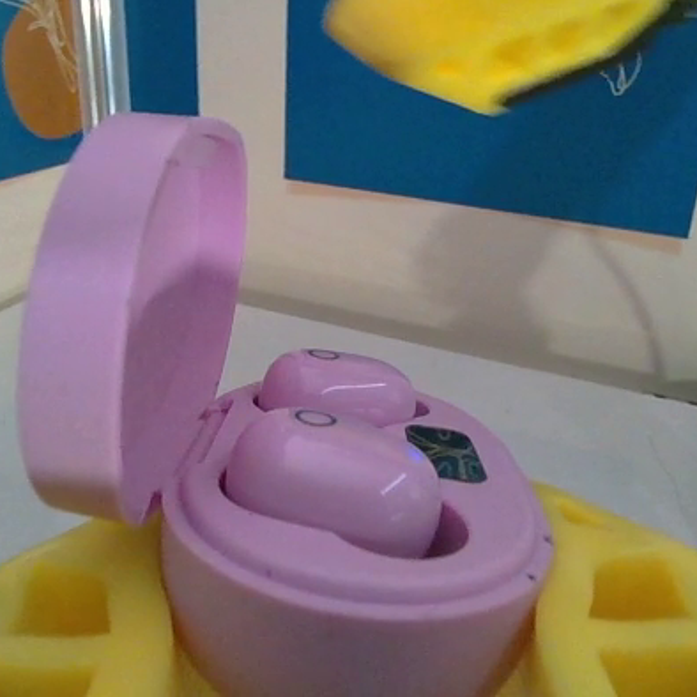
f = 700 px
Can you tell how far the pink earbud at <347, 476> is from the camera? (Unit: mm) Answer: 61
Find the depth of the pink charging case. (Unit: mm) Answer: 53
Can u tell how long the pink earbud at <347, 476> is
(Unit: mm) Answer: 19
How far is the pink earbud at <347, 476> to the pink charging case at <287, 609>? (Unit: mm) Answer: 12
